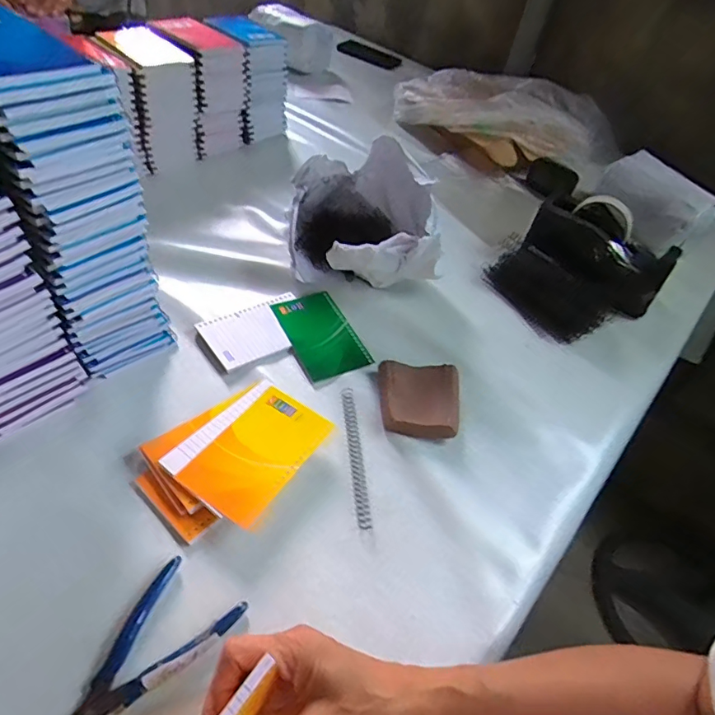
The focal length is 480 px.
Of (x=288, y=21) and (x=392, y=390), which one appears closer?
(x=392, y=390)

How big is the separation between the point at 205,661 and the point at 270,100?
2.855ft

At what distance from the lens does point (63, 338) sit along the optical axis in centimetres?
44.2

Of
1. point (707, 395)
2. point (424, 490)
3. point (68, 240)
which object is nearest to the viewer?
point (68, 240)

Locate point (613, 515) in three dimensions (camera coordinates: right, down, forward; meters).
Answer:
(0.801, 0.494, 1.510)

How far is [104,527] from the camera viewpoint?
402mm

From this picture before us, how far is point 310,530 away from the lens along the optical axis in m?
0.422

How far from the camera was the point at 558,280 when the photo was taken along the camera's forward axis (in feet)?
2.333

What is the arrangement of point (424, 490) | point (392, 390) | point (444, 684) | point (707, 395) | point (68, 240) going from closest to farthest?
point (444, 684) < point (68, 240) < point (424, 490) < point (392, 390) < point (707, 395)

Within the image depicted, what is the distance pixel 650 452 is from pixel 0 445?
1724 mm

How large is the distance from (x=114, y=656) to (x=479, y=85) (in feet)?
3.719

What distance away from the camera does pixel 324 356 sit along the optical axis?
1.833ft

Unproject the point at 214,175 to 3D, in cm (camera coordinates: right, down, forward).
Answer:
(-25.7, -32.6, 86.9)

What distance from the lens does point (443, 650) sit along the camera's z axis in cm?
37.4

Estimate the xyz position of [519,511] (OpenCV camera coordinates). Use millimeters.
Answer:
(155, 148, 461)

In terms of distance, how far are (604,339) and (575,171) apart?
444 mm

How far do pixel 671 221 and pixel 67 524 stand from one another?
92.4cm

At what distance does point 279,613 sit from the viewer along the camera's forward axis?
37.2 centimetres

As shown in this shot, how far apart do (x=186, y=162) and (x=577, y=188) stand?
0.736 meters

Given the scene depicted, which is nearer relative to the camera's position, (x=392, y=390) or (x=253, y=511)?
(x=253, y=511)

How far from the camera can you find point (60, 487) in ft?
1.381

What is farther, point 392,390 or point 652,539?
point 652,539

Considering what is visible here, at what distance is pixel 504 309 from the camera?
0.665 m
